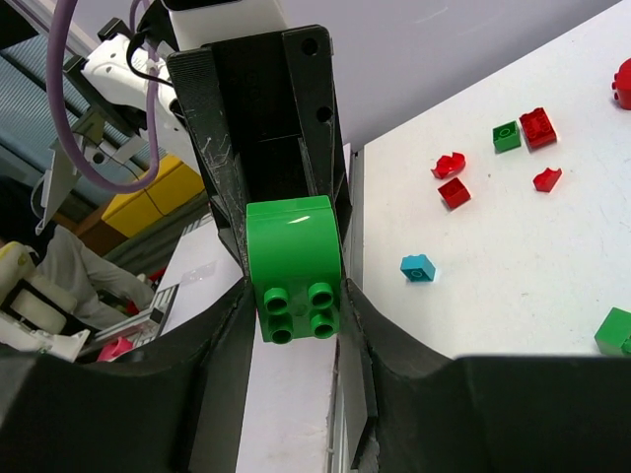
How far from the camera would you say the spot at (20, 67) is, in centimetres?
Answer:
288.8
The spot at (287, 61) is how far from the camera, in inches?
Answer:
7.3
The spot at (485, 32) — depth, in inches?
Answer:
26.2
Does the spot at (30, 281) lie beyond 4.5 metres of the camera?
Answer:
nope
